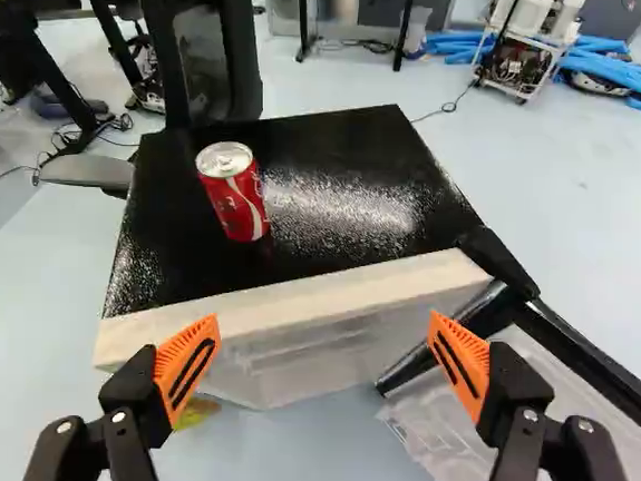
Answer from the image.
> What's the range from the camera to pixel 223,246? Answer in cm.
Maybe 34.1 cm.
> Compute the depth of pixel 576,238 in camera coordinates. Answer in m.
1.384 m from the camera.
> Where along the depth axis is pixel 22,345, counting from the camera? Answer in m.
The depth is 0.989 m.
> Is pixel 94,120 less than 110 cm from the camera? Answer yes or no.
no
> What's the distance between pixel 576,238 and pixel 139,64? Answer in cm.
Just about 315.2 cm.
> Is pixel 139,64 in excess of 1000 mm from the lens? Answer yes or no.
yes
